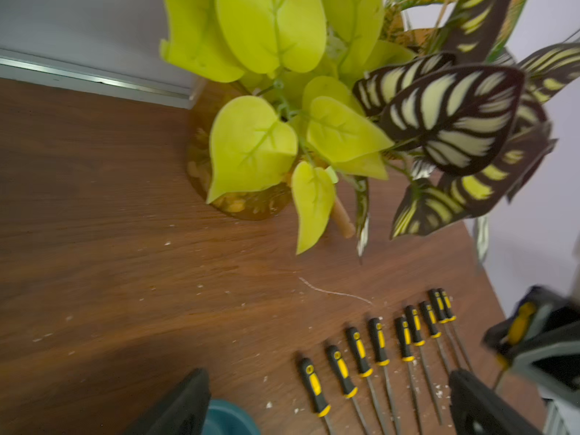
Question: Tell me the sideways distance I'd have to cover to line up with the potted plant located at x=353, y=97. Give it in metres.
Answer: Probably 0.016 metres right.

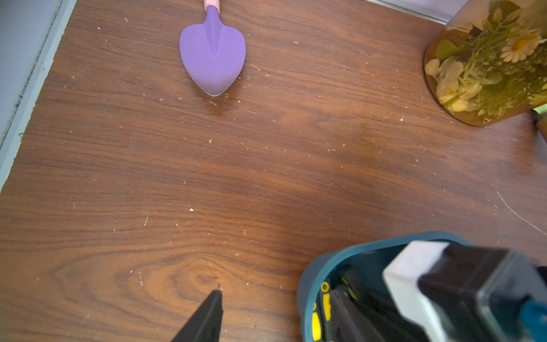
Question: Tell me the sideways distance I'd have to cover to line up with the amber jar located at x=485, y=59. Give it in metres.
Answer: Probably 0.236 metres right.

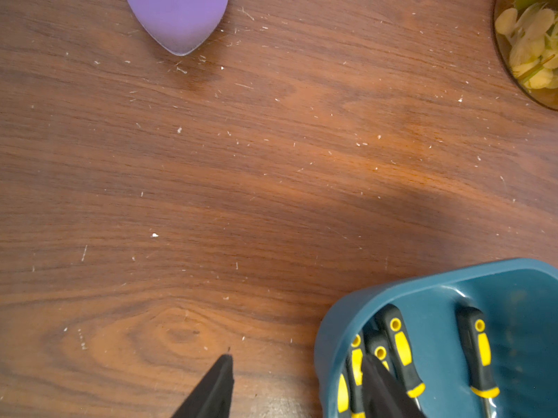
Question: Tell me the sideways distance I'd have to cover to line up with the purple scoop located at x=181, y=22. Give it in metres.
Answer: Probably 0.076 metres left.

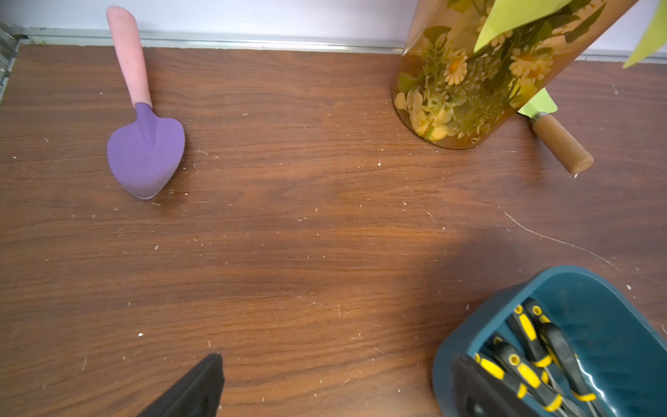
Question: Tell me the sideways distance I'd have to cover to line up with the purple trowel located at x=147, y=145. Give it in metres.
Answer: Probably 0.193 metres left.

